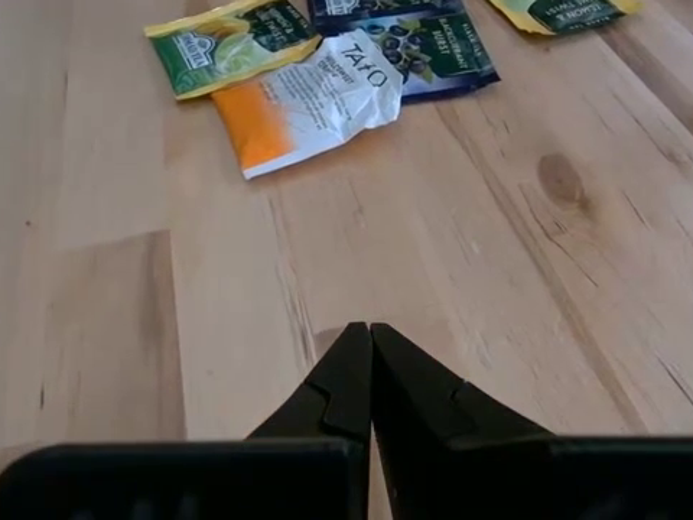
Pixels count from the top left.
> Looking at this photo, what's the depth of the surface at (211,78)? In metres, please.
0.217 m
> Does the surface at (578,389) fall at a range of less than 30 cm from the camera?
yes
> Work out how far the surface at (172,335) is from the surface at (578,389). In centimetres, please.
12.9 cm
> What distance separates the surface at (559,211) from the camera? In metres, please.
0.180 m
